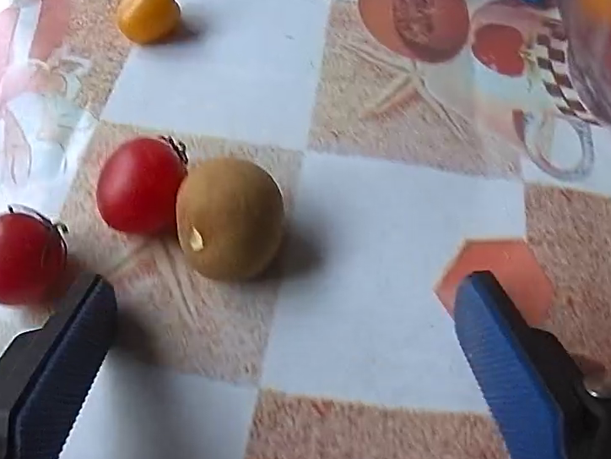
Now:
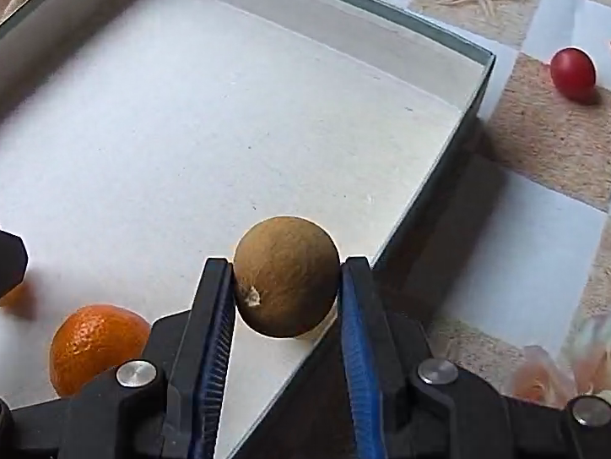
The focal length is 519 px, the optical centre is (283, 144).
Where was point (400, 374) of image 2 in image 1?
on the gripper
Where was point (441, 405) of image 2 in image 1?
on the gripper
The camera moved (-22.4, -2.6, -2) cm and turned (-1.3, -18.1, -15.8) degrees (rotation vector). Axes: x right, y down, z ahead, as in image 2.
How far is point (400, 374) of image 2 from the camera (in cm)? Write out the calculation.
Match in image 1: it moves with the camera, so can't triangulate
Depth: about 7.9 cm
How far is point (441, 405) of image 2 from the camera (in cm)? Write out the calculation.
Match in image 1: it moves with the camera, so can't triangulate
Depth: about 7.2 cm
